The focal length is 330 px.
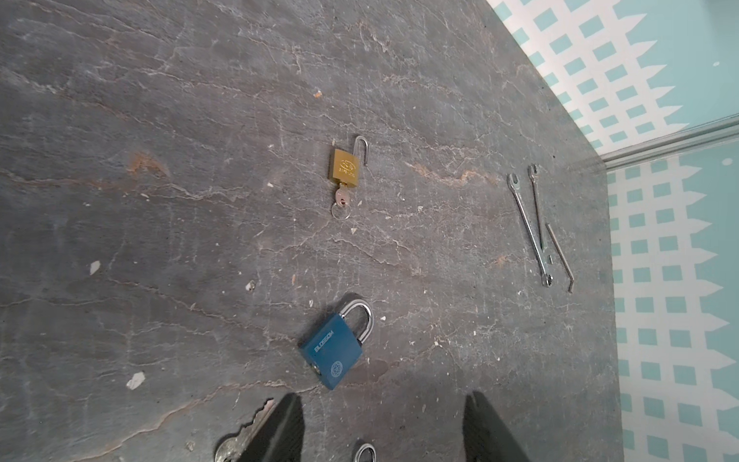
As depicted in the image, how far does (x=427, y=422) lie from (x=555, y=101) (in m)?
0.593

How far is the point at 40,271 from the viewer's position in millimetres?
164

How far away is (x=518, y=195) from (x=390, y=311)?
285mm

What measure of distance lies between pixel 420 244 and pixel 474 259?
9.3 centimetres

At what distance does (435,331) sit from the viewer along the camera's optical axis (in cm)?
32.5

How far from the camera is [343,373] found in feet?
0.791

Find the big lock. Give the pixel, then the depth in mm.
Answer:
(336, 346), 239 mm

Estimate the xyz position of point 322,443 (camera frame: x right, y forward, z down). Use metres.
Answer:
(-0.033, 0.237, 0.141)

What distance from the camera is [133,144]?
19.4 cm

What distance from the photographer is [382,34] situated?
1.117ft

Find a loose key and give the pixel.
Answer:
[231, 450]

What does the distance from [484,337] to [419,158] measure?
20.4 cm

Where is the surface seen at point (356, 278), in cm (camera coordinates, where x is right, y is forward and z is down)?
(-1.0, 27.6, 3.7)

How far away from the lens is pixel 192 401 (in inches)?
7.62

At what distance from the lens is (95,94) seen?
0.612ft

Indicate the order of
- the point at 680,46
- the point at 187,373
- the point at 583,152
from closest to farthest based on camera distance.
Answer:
1. the point at 187,373
2. the point at 680,46
3. the point at 583,152

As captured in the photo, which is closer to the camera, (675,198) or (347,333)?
(347,333)

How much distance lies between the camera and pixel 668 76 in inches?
23.20

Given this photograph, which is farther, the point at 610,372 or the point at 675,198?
the point at 675,198
